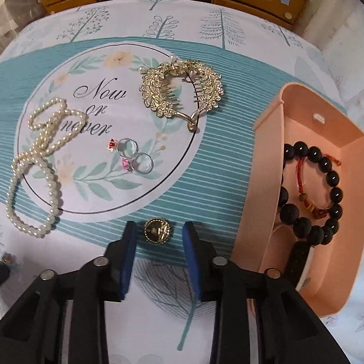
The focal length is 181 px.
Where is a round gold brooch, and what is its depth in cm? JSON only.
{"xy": [157, 231], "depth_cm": 12.9}
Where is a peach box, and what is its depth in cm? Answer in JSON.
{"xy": [266, 163], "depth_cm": 10.7}
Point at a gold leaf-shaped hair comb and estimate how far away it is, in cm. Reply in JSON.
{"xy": [180, 90], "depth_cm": 14.9}
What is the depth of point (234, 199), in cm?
13.1
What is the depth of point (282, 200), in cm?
10.4
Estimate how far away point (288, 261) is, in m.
0.114
